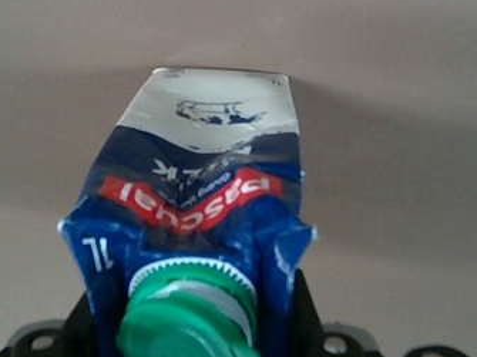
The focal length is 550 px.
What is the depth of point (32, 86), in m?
0.320
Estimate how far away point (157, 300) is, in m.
0.120
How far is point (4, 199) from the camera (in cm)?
34.7
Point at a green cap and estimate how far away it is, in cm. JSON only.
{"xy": [188, 324], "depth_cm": 11.8}
